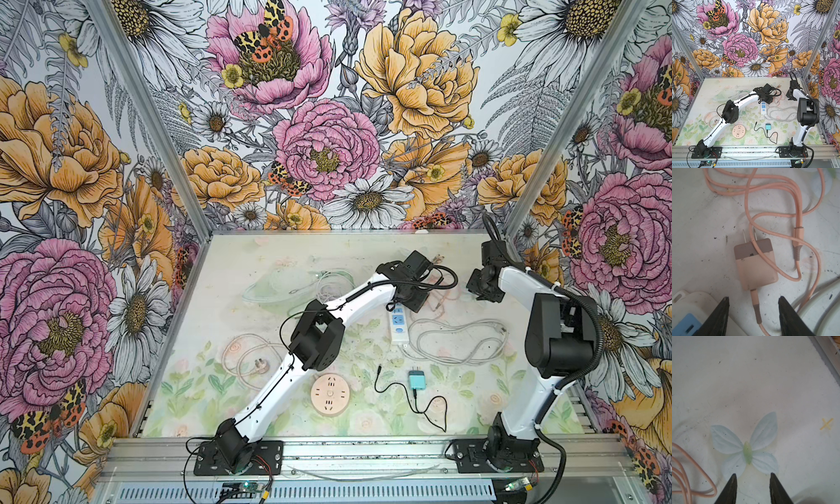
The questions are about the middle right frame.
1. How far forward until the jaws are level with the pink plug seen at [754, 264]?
19 millimeters
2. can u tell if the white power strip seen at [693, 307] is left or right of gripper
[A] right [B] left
B
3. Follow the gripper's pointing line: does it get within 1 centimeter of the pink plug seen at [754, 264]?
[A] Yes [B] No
B
